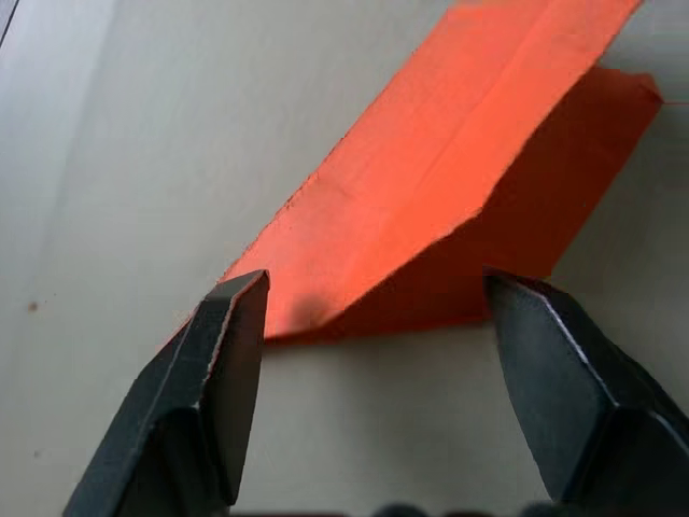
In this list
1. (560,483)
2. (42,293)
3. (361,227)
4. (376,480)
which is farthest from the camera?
(42,293)

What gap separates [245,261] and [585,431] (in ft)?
0.315

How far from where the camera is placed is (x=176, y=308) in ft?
0.417

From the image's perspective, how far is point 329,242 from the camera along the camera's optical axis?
0.112 metres

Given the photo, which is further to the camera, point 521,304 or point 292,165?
point 292,165

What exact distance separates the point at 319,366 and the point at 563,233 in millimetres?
66

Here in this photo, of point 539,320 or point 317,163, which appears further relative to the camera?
point 317,163

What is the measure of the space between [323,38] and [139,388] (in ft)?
0.445

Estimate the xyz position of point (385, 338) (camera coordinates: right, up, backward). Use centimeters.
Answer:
(1.0, -2.0, -10.4)

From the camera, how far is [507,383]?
8.4 centimetres

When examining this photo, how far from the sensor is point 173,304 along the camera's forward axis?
0.420ft

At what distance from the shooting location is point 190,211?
140 millimetres

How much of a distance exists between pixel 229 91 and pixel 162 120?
29mm

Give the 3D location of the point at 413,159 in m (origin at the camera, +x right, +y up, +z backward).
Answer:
(0.019, 0.027, -0.118)

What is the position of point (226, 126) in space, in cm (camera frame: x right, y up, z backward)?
(-4.2, 4.6, -15.0)

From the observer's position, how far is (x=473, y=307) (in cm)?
9.3

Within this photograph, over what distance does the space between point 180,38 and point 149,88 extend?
2.6 centimetres

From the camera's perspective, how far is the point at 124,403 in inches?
2.30

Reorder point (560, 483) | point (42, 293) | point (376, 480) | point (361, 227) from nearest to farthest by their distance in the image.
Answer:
point (560, 483)
point (376, 480)
point (361, 227)
point (42, 293)

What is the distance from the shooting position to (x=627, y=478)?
0.194 feet

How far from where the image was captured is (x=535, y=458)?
0.075 meters

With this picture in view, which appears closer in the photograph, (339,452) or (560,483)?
(560,483)

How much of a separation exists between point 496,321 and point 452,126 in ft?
0.186
